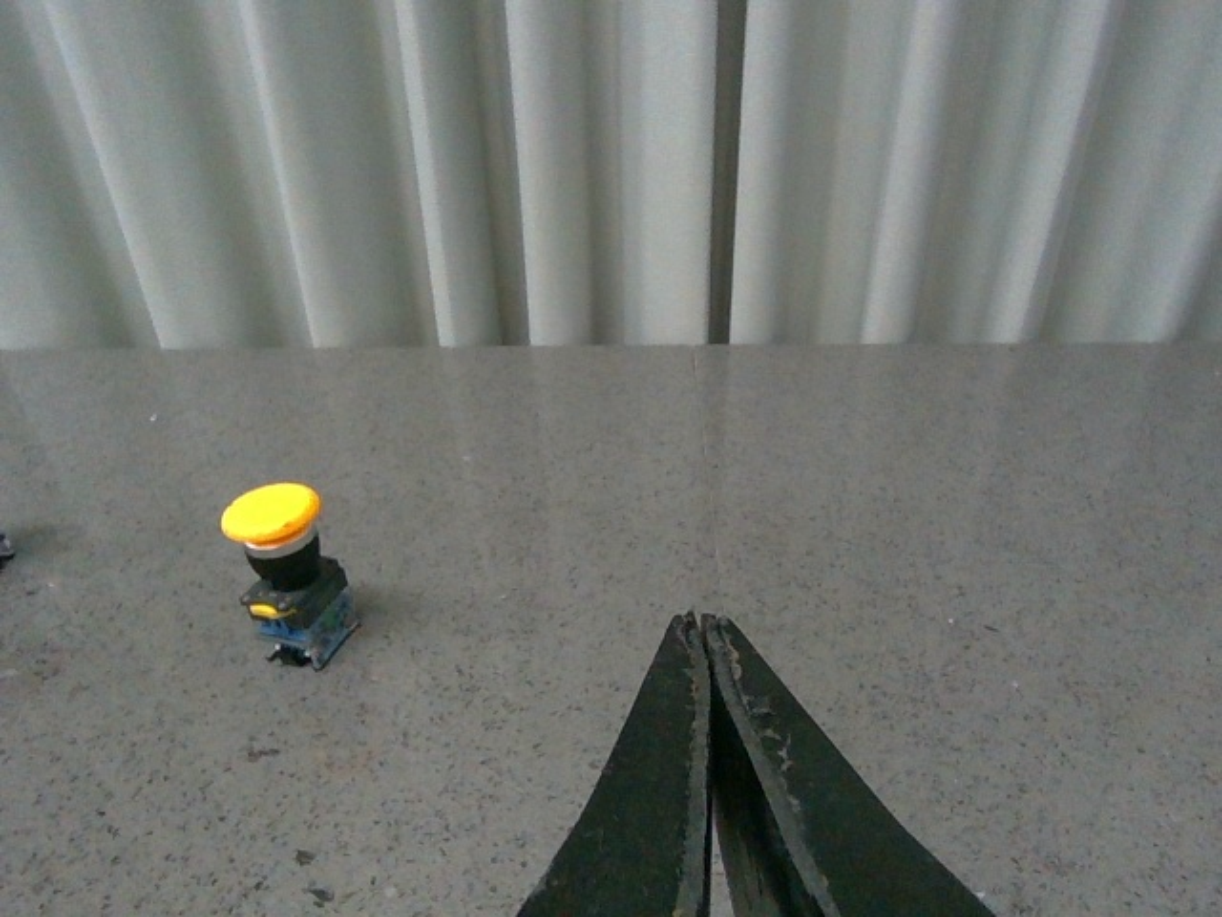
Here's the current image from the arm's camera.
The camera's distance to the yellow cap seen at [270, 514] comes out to 309 mm.
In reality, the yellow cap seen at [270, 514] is 38 mm wide.
